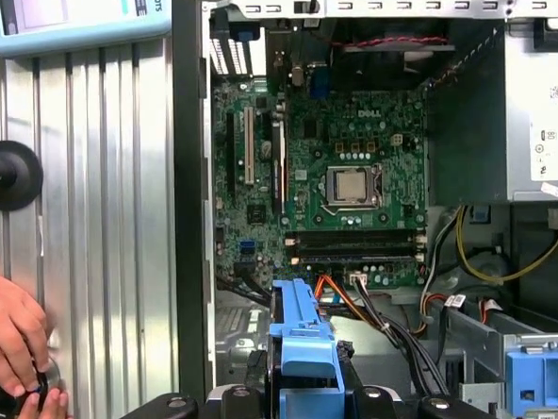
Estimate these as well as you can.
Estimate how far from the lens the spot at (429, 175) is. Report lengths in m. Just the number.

0.439

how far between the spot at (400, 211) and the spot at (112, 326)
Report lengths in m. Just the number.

0.369

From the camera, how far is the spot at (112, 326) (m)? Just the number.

0.443

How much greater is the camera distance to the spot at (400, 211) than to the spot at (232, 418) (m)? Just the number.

0.342

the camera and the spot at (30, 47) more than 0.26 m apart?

Yep.

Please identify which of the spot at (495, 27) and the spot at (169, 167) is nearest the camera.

spot at (495, 27)

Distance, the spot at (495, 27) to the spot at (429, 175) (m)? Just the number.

0.171

